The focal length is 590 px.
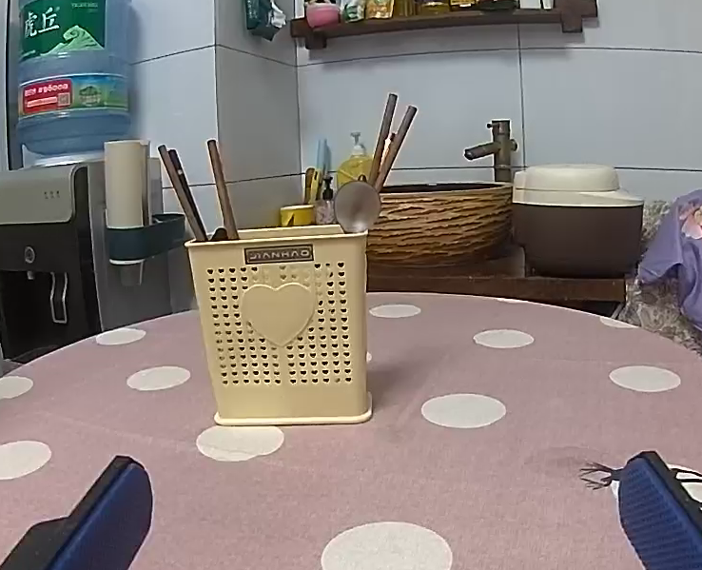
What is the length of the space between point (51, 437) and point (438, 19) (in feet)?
4.02

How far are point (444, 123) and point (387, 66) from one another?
0.696 feet

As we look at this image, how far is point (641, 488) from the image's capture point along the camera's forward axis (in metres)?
0.10

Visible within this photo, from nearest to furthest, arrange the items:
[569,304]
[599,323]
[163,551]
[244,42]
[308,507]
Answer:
1. [163,551]
2. [308,507]
3. [599,323]
4. [569,304]
5. [244,42]

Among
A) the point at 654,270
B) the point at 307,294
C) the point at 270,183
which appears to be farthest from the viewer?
the point at 270,183

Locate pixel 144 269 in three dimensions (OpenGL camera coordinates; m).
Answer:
(-0.443, 0.033, -1.197)

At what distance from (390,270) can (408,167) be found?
47.8 cm

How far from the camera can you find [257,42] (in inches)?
51.45

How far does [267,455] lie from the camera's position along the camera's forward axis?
1.383 ft

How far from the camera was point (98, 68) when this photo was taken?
1.06 metres

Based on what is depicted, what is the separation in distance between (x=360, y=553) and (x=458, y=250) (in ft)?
2.73

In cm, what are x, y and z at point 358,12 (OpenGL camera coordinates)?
(1.1, 66.7, -132.6)

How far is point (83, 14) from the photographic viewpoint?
1.00 m

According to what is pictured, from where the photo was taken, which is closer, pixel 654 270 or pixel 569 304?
pixel 654 270

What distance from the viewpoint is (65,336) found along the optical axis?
1.09m

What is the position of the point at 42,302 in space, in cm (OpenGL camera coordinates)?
(-65.1, -3.4, -110.9)

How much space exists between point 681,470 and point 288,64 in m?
1.38

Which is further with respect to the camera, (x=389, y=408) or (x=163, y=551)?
(x=389, y=408)

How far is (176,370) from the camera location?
0.61 m

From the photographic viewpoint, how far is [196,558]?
299 millimetres

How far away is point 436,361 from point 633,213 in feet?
1.69

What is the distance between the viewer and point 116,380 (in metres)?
0.59

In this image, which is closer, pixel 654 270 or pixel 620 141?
pixel 654 270
